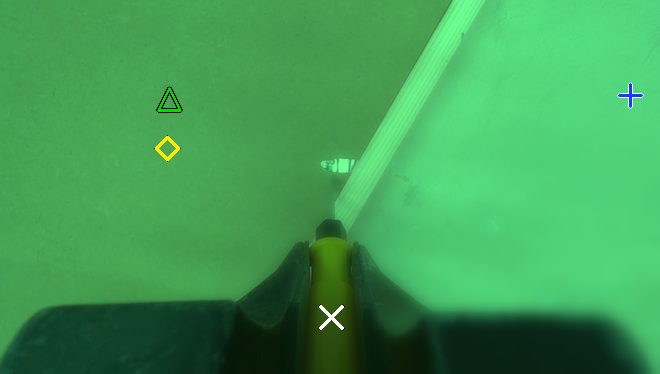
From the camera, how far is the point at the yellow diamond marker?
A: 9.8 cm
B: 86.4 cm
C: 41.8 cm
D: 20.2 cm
D
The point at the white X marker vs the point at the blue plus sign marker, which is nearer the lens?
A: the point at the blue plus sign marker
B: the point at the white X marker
B
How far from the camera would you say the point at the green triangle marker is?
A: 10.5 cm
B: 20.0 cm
B
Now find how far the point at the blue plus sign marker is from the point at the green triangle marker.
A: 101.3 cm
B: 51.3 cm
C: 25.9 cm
C
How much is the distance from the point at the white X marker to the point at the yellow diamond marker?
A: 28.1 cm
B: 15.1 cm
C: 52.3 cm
B
